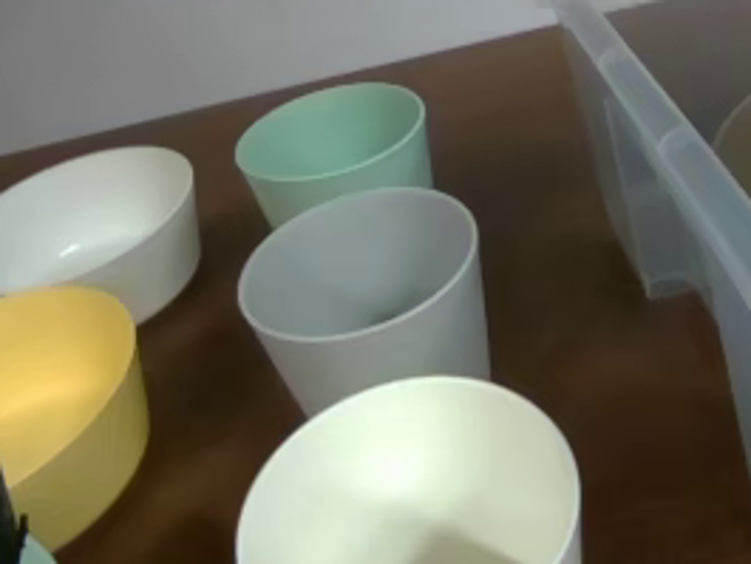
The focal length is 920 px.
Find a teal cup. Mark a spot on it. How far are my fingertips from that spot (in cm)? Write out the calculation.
Where the fingertips would meet: at (453, 483), depth ≈ 9.5 cm
Teal cup: at (335, 143), depth ≈ 39.9 cm
Ahead = object depth - fingertip depth = 39.9 - 9.5 = 30.4 cm
Right of the fingertips ≈ -5.4 cm
Down from the fingertips ≈ -4.0 cm
Total distance = √(ahead² + right² + down²) = √(30.4² + (-5.4)² + (-4.0)²) = 31.1 cm
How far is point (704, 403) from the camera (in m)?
0.319
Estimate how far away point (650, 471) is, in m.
0.299
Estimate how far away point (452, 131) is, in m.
0.528
